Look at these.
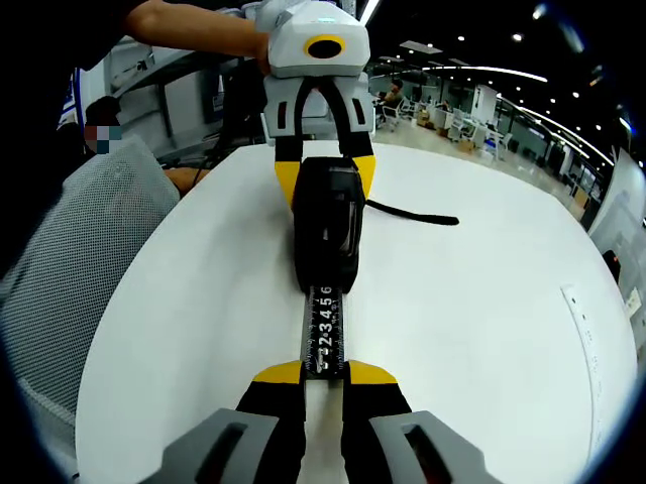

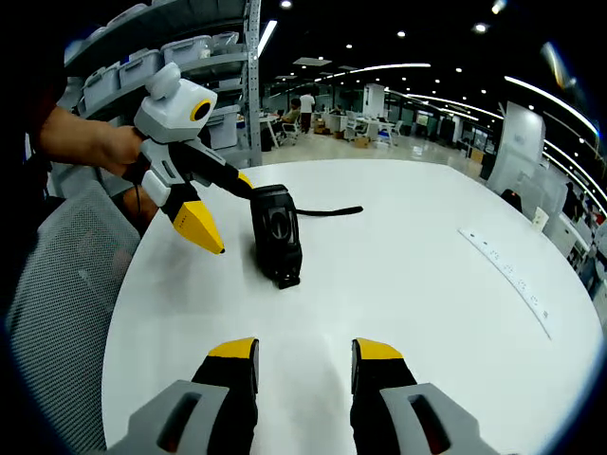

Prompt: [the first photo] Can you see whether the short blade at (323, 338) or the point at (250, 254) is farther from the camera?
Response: The point at (250, 254) is the farther one.

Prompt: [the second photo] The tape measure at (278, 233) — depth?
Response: The depth is 19.9 cm.

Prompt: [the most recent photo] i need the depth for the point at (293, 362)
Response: Approximately 14.8 cm.

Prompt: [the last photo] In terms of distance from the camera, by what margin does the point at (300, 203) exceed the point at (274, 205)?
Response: by 16.4 cm

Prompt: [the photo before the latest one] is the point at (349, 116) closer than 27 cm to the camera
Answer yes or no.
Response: yes

